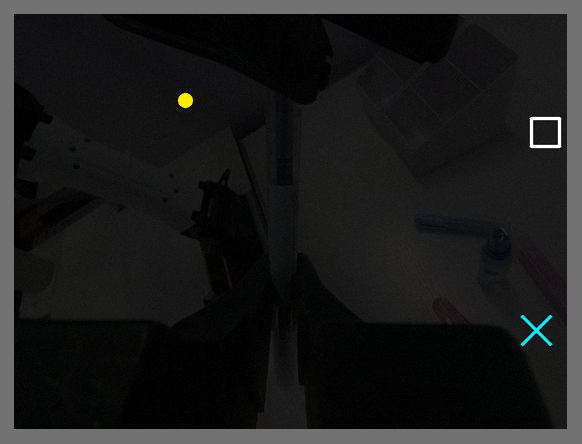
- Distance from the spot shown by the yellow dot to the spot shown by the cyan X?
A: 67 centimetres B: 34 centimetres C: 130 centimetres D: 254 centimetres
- A
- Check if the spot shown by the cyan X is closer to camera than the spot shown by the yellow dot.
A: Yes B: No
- A
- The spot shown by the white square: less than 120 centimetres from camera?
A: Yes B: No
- A
